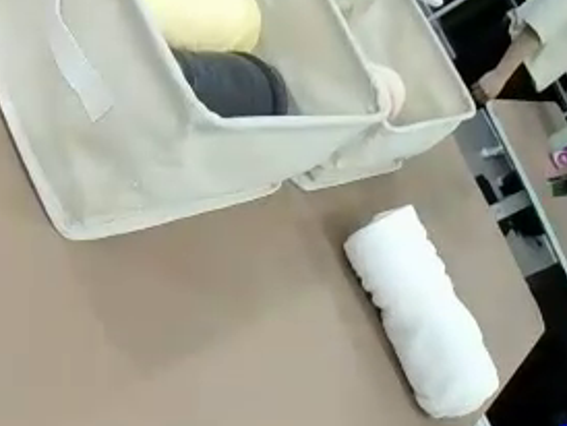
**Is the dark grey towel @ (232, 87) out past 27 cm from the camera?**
Yes

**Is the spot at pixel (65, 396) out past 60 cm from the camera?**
No

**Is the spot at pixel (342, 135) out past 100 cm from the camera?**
No

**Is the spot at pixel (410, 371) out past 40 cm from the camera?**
Yes

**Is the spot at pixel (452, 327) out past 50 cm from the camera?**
Yes

